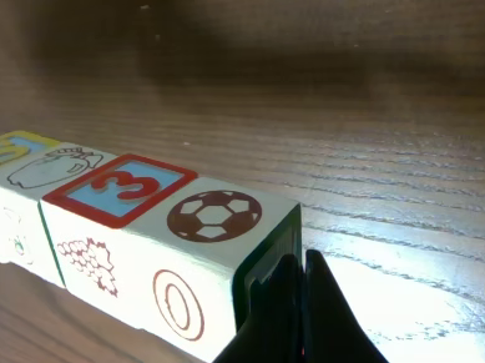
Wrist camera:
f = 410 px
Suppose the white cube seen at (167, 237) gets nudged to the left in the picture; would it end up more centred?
No
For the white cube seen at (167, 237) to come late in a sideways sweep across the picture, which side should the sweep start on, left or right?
Right
